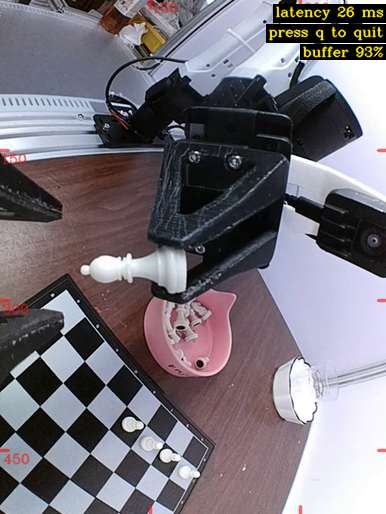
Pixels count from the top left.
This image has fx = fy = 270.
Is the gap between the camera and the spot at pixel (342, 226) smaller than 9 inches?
Yep.

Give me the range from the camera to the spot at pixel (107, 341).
10.2 inches.

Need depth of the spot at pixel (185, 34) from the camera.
20.9 inches.

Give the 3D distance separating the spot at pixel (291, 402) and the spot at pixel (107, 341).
14.0 inches.

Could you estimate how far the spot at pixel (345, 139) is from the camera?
7.1 inches.

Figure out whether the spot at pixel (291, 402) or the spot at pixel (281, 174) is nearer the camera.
The spot at pixel (281, 174).

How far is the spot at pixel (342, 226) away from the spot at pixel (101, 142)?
15.2 inches.

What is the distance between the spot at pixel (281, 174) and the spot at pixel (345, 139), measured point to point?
4.4 inches.

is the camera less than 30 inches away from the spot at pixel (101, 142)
Yep.

